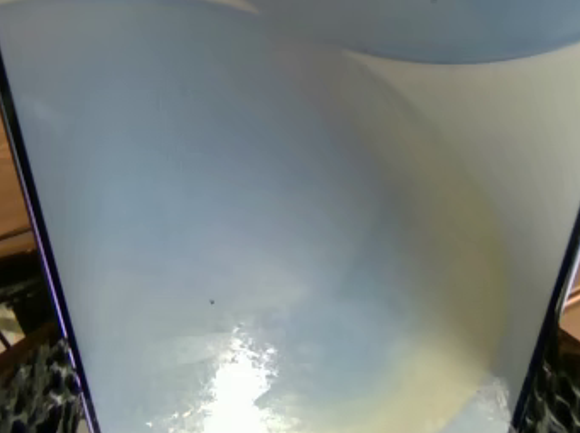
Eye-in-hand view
Can you tell me how I should move the hand, sideways, vertically and forward or back, to get to the phone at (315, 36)? [cm]

Right: 0.1 centimeters; up: 5.7 centimeters; back: 0.9 centimeters

